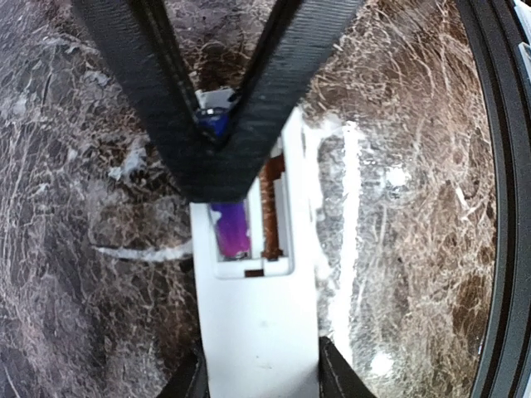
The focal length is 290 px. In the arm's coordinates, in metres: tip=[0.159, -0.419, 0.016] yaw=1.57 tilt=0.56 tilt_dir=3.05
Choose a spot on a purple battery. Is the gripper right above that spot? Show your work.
Purple battery: pixel (229, 217)
Where the gripper would land: (265, 350)
Error right in the image ≈ -0.010 m
Error up in the image ≈ 0.047 m
Image right, in the arm's axes = (cos(yaw), sin(yaw)) = (cos(1.57), sin(1.57)) = (0.001, 1.000)
Image up, in the arm's axes = (-sin(yaw), cos(yaw)) = (-1.000, 0.001)
Move = error right · image right + error up · image up = -0.010 · (0.001, 1.000) + 0.047 · (-1.000, 0.001) = (-0.047, -0.010) m
Target = tip + move = (0.159, -0.419) + (-0.047, -0.010) = (0.112, -0.429) m
Distance to move = √((-0.047)² + (-0.010)²) = 0.048 m
Lined up (within 0.02 m)? 0.048 ≥ 0.02, so no
